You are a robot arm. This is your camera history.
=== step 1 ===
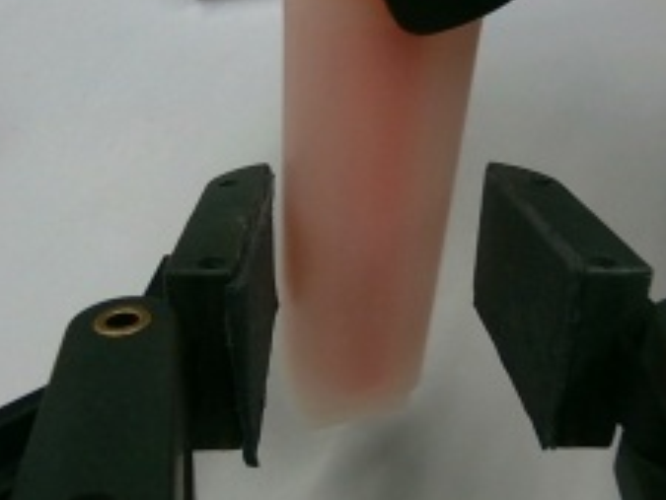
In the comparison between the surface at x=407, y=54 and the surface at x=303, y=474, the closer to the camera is the surface at x=407, y=54.
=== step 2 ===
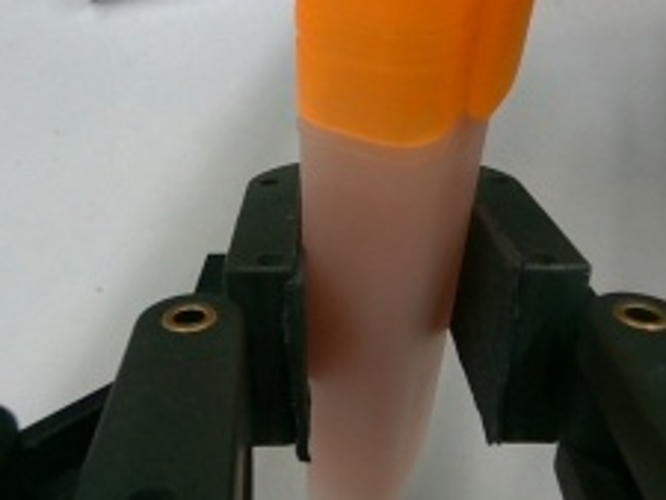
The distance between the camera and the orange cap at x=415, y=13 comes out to 63 mm.
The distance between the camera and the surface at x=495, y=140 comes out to 209 mm.
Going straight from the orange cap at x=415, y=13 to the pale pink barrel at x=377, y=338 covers 45 mm.
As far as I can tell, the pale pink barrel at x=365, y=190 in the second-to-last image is 88 mm from the camera.
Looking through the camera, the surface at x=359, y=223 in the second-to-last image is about 90 mm away.
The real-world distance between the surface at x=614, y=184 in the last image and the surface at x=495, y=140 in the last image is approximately 39 mm.
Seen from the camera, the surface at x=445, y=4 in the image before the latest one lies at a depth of 64 mm.
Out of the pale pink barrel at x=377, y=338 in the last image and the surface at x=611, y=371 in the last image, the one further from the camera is the pale pink barrel at x=377, y=338 in the last image.
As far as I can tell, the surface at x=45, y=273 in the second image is 174 mm from the camera.
